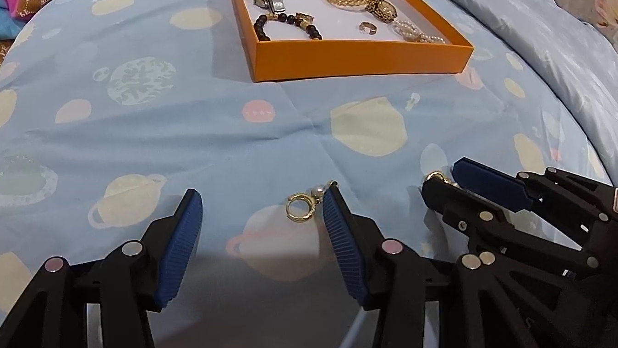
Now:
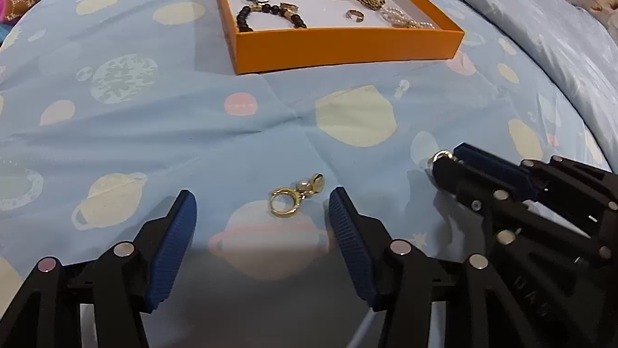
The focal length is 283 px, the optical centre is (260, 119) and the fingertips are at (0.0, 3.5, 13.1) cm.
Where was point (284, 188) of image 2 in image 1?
[300, 194]
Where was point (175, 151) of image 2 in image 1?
[193, 154]
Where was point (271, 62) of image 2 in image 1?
[288, 71]
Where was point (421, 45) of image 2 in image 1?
[431, 59]
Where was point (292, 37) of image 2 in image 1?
[307, 47]
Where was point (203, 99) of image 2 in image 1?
[221, 105]
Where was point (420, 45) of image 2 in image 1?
[430, 58]
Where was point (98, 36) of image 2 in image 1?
[114, 38]
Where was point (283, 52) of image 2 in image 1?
[299, 61]
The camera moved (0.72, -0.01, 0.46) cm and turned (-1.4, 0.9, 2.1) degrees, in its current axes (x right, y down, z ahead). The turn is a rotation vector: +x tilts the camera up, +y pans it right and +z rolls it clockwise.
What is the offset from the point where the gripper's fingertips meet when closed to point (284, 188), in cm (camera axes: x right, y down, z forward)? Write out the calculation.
Match in image 1: (300, 194)
Lens distortion: small
Corrected for the turn = (300, 194) rotated by (1.4, -0.9, -2.1) degrees = (298, 185)
Shift in x = 298 - 284 = 14 px
Pixels from centre = 298 - 260 = 38 px
Depth = (focal length * move right - pixels from centre * move ahead) / shift = (283 * 0.72 - 38 * 0.46) / 14 = (203.76 - 17.48) / 14 = 186.28 / 14 = 13.3 cm
Right of the camera = (x - centre x) * depth / focal length = (284 - 260) * 13.3 / 283 = 1.1 cm
Down from the camera = (y - centre y) * depth / focal length = (188 - 119) * 13.3 / 283 = 3.2 cm
From the fingertips = (right, down, depth) - fingertips = (1.1, 3.2, 13.3) - (0.0, 3.5, 13.1) = (1.1, -0.3, 0.2) cm
If I closed now, would that point be between the fingertips? yes
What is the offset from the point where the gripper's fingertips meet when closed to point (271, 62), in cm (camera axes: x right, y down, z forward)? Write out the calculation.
Match in image 1: (288, 71)
Lens distortion: small
Corrected for the turn = (288, 71) rotated by (1.4, -0.9, -2.1) degrees = (282, 63)
Shift in x = 282 - 271 = 11 px
Pixels from centre = 282 - 260 = 22 px
Depth = (focal length * move right - pixels from centre * move ahead) / shift = (283 * 0.72 - 22 * 0.46) / 11 = (203.76 - 10.12) / 11 = 193.64 / 11 = 17.6 cm
Right of the camera = (x - centre x) * depth / focal length = (271 - 260) * 17.6 / 283 = 0.7 cm
Down from the camera = (y - centre y) * depth / focal length = (62 - 119) * 17.6 / 283 = -3.5 cm
From the fingertips = (right, down, depth) - fingertips = (0.7, -3.5, 17.6) - (0.0, 3.5, 13.1) = (0.7, -7.0, 4.5) cm
If I closed now, would that point be between the fingertips? no
